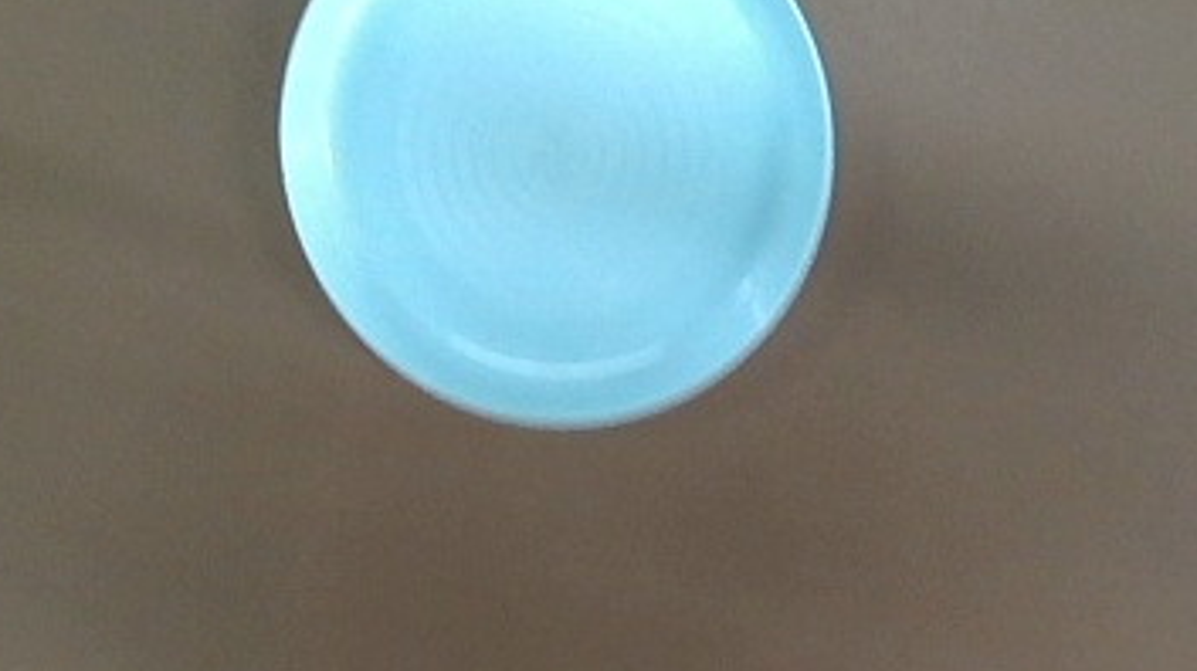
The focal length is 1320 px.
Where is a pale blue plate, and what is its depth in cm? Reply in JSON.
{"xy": [557, 116], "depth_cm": 44.7}
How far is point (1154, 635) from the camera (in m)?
0.511
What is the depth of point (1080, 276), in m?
0.458
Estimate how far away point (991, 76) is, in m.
0.434
